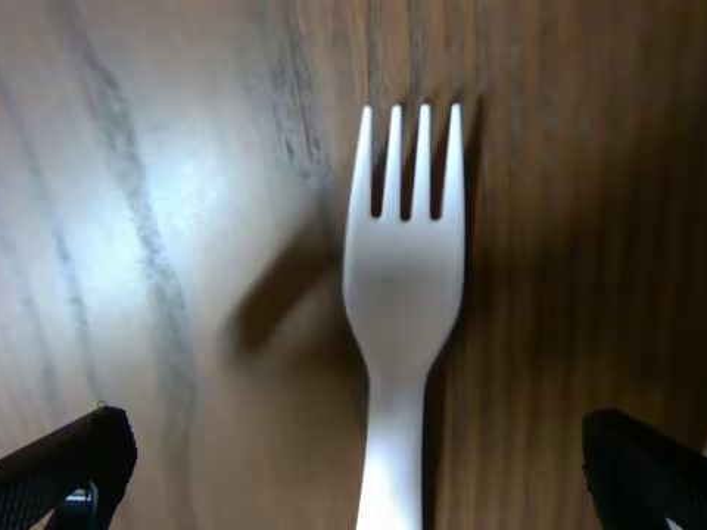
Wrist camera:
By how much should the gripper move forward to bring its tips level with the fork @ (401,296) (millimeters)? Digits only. 27
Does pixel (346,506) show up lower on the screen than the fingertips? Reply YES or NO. YES
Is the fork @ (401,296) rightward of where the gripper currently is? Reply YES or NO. YES
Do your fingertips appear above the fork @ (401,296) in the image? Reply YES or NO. NO
